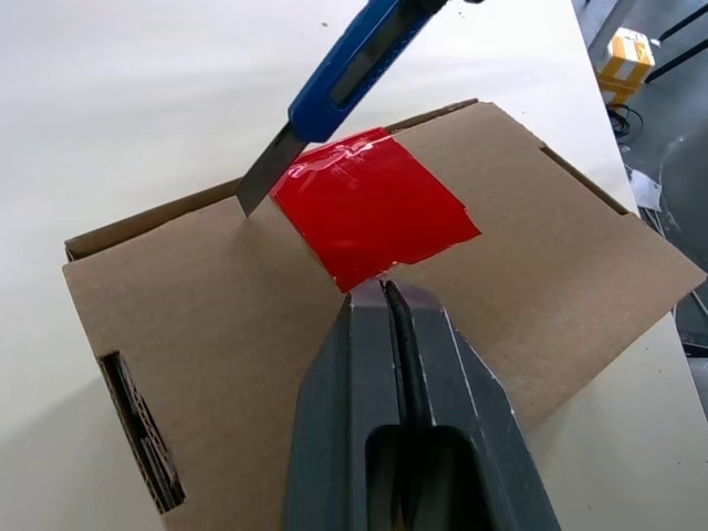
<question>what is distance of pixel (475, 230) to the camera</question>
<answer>Estimated at 13 cm.</answer>
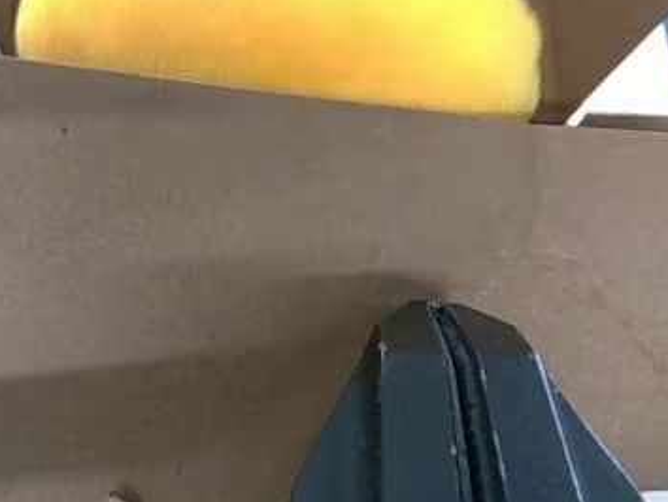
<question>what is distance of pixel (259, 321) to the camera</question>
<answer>Estimated at 10 cm.</answer>
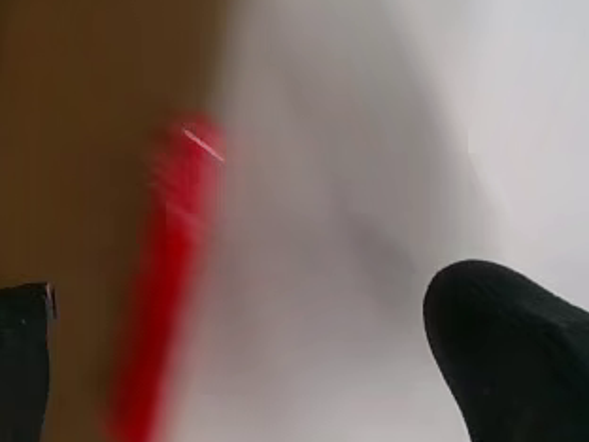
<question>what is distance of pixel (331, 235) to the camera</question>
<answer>Estimated at 13 cm.</answer>
